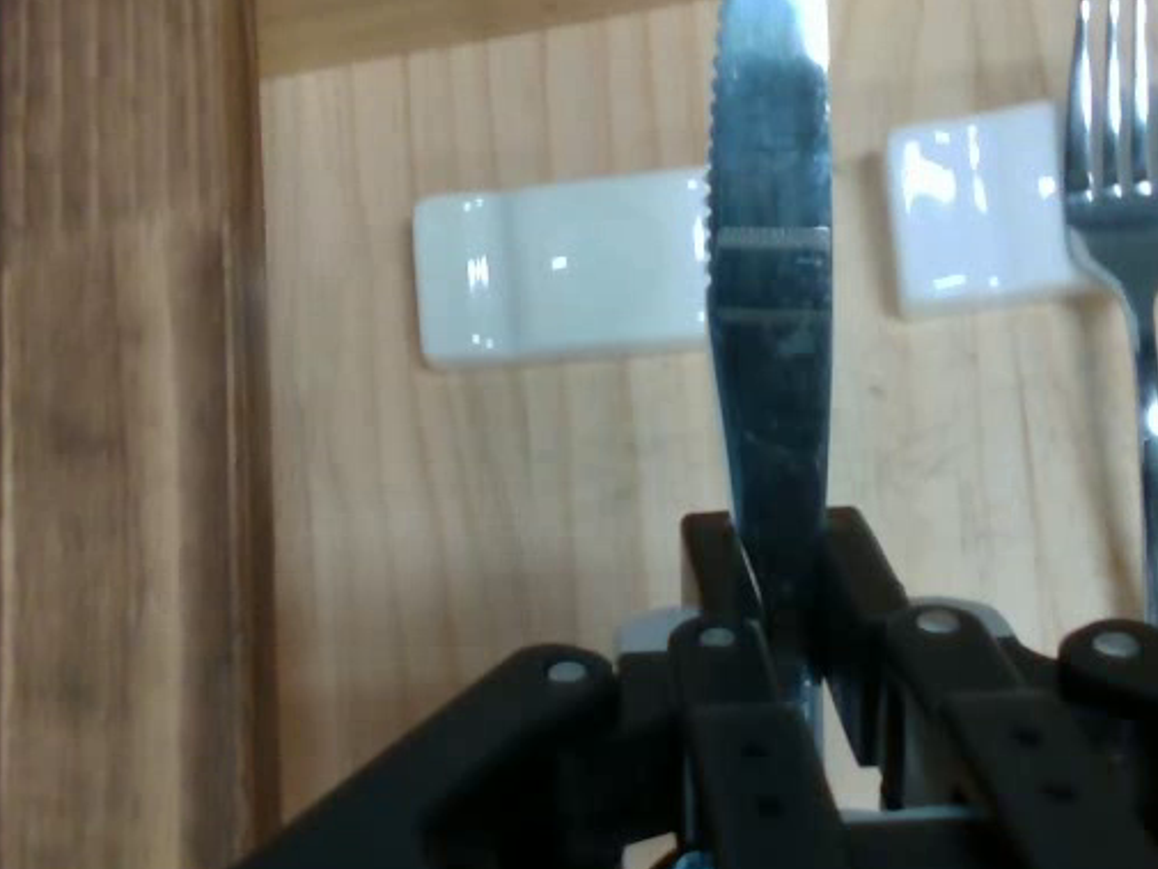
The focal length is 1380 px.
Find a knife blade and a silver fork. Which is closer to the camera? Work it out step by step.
Knife blade: at (773, 264), depth ≈ 17.1 cm
Silver fork: at (1133, 129), depth ≈ 31.5 cm
Comparison: 17.1 < 31.5
Closer: knife blade
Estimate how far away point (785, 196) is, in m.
0.17
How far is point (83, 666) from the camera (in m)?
0.26
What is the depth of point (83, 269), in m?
0.28
